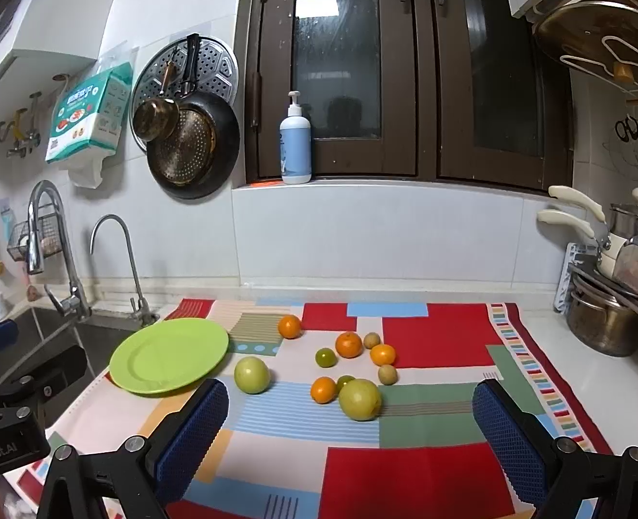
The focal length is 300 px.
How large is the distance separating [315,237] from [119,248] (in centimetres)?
52.8

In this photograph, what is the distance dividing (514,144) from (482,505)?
665mm

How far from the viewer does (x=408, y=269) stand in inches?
22.59

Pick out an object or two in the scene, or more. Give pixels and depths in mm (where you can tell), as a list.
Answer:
- white counter [602, 385]
- green plate [170, 358]: 435 mm
- small dark green citrus [344, 381]
- large pale green fruit [252, 375]: 355 mm
- pump bottle [295, 143]: 539 mm
- patchwork cloth [419, 481]: 217 mm

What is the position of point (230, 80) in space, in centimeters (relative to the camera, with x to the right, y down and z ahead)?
(-18.4, -36.2, 50.4)

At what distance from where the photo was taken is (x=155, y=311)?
2.056 feet

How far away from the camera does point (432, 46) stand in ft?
1.60

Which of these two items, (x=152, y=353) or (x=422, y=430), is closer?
(x=422, y=430)

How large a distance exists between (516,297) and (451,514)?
0.50 m

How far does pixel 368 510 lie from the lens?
0.19 metres

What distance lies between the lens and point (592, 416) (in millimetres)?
229

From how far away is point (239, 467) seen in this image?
0.25 meters

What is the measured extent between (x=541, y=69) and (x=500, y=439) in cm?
78.7

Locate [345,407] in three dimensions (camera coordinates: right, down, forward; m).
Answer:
(0.027, 0.166, 0.306)

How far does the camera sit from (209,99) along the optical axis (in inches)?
19.50

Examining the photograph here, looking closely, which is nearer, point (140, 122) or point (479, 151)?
point (140, 122)

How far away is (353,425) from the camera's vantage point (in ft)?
0.99
